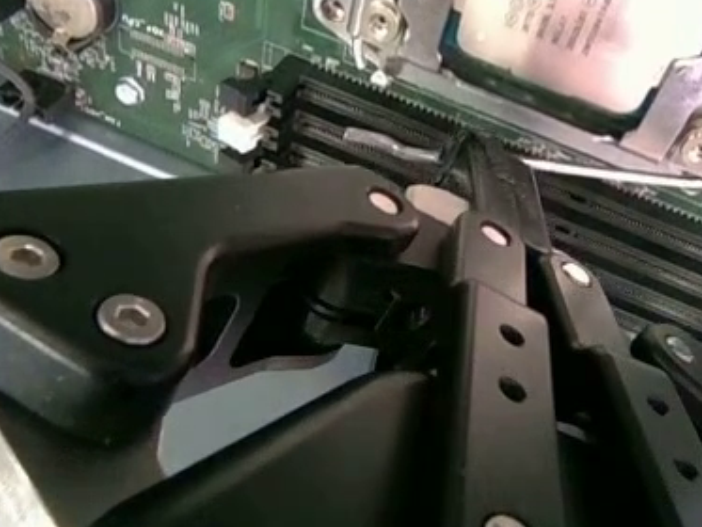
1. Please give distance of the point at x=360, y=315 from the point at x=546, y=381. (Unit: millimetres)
37 mm.
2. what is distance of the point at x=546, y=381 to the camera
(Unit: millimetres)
91 mm.
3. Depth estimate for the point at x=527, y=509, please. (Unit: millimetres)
70 mm.
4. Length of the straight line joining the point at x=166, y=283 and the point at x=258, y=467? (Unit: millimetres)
24 mm.
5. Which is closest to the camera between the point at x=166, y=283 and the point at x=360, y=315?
The point at x=166, y=283.
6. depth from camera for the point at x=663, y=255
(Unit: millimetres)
166 mm.
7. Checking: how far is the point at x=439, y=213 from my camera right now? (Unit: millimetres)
132 mm.
